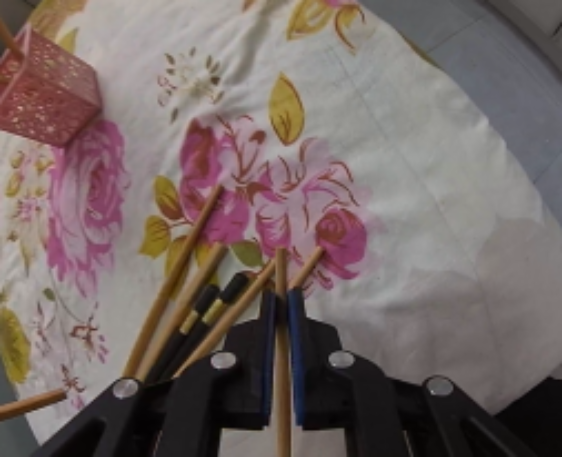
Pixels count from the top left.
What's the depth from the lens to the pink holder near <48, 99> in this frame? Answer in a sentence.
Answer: Along the camera's viewing axis, the pink holder near <48, 99> is 7.9 inches out.
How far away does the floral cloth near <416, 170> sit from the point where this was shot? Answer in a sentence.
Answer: The distance between the lens and the floral cloth near <416, 170> is 6.7 inches.
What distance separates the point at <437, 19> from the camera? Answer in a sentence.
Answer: The point at <437, 19> appears at a camera distance of 18.5 inches.
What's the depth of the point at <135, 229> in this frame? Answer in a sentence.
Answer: Measured from the camera, the point at <135, 229> is 8.9 inches away.
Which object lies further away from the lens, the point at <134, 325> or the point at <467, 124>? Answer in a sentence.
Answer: Comparing the point at <467, 124> and the point at <134, 325>, the more distant object is the point at <134, 325>.
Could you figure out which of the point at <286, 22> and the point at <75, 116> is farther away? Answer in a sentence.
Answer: As for the point at <286, 22> and the point at <75, 116>, the farther away is the point at <75, 116>.
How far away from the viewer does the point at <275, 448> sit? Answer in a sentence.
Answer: As far as I can tell, the point at <275, 448> is 7.1 inches from the camera.
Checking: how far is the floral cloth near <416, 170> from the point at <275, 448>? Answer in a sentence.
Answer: Measured point to point, the floral cloth near <416, 170> and the point at <275, 448> are 8.1 inches apart.
